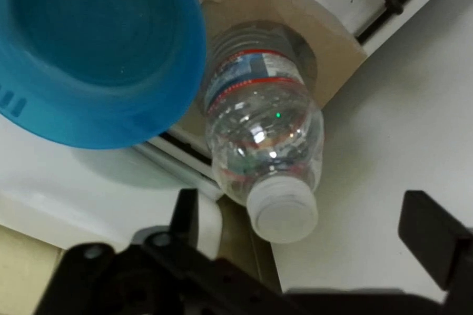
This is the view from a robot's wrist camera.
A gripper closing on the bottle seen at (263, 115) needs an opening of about six centimetres.
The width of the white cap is three centimetres.
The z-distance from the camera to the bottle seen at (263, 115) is nineteen centimetres.
